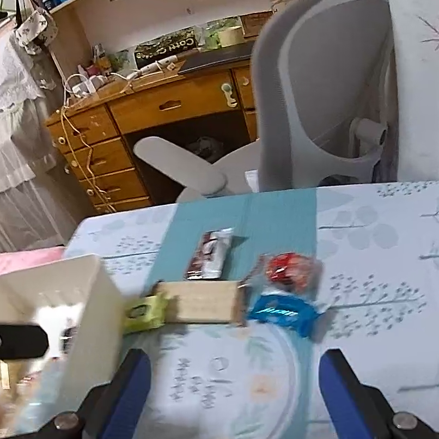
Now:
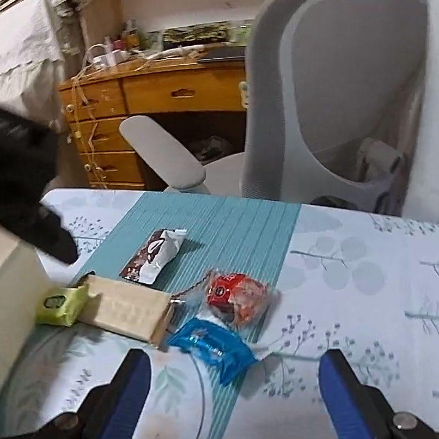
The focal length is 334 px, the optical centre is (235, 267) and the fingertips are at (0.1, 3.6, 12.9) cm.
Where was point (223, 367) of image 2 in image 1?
[299, 324]
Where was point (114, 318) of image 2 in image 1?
[196, 311]
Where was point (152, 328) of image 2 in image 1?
[231, 311]
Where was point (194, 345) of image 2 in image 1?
[270, 314]
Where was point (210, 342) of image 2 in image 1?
[284, 308]
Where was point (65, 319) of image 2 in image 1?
[153, 322]
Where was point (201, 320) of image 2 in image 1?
[268, 295]
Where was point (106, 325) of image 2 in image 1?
[190, 319]
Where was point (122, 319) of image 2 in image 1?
[203, 310]
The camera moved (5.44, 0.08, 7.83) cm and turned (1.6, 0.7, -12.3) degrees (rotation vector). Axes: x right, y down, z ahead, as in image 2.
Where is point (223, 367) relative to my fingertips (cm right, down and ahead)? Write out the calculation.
Same point in image 1: (299, 324)
Lens distortion: small
Corrected for the turn = (299, 324) rotated by (-1.6, -0.7, 12.3) degrees = (281, 345)
Disparity in x = 281 - 223 = 58 px
Pixels from centre = 281 - 235 = 46 px
Depth = (focal length * move right - pixels from centre * move ahead) / disparity = (334 * 5.44 - 46 * 7.83) / 58 = (1816.96 - 360.18) / 58 = 1456.78 / 58 = 25.1 cm
Right of the camera: about -0.9 cm
Down from the camera: about 7.8 cm
From the fingertips = (right, down, depth) - fingertips = (-0.9, 7.8, 25.1) - (0.1, 3.6, 12.9) = (-1.0, 4.2, 12.2) cm
Between the fingers? no
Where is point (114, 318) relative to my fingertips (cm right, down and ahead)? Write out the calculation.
Same point in image 1: (196, 311)
Lens distortion: too large to triangulate
Depth: about 30.3 cm
Right of the camera: about -11.6 cm
Down from the camera: about 4.9 cm
From the fingertips = (right, down, depth) - fingertips = (-11.6, 4.9, 30.3) - (0.1, 3.6, 12.9) = (-11.7, 1.3, 17.4) cm
Between the fingers? no
